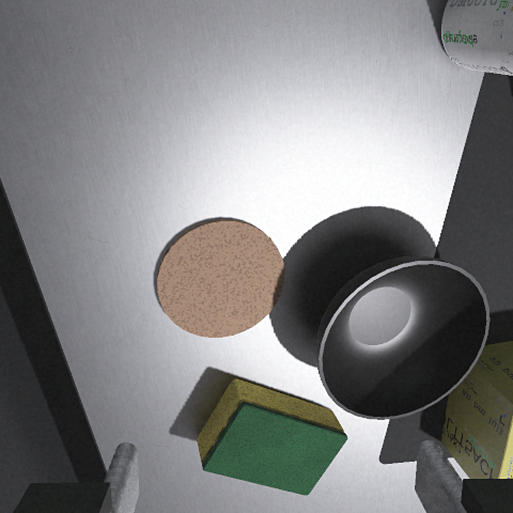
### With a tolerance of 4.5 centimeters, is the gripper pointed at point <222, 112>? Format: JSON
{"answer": false}

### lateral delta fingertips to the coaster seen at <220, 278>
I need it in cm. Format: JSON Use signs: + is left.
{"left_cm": 2.1}

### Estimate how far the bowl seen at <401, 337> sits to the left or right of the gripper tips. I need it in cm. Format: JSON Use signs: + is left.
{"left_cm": -13.9}

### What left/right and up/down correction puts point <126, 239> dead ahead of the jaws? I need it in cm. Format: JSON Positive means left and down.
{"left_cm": 8.9, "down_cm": -0.7}

